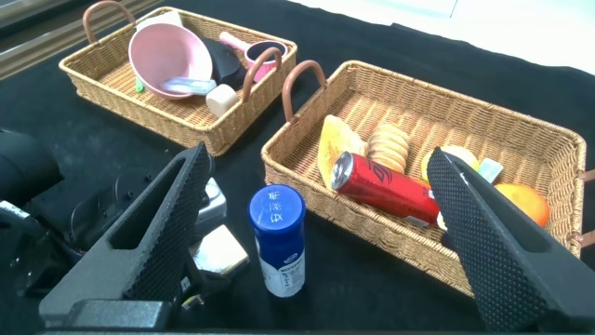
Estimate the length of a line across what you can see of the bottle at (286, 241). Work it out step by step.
Actual size ≈ 4.5 cm
Edge pixels: (256, 241), (304, 241)
Apparent size = 304 − 256 = 48 px
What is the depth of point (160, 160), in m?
0.52
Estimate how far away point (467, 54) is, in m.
0.70
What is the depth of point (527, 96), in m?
0.61
